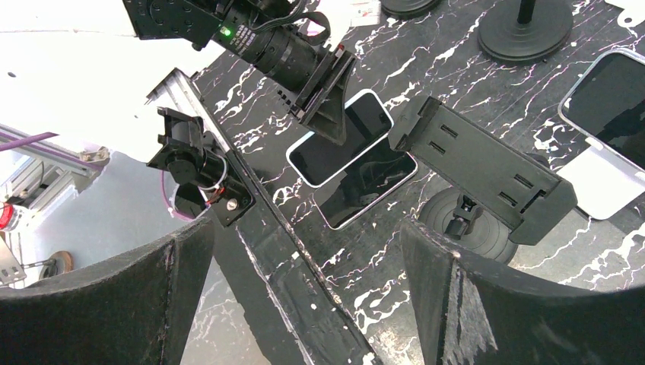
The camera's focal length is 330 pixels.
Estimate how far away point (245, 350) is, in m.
0.453
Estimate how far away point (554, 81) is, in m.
0.414
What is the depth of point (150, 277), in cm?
9.3
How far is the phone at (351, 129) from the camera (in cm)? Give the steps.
Real size ≈ 16.2 cm
Edge pixels: (297, 172), (383, 106)
Size in pixels = √((383 − 297)² + (172 − 106)²) = 108 px
Depth = focal length × real size / size in pixels = 330 × 16.2 / 108 = 49.5 cm
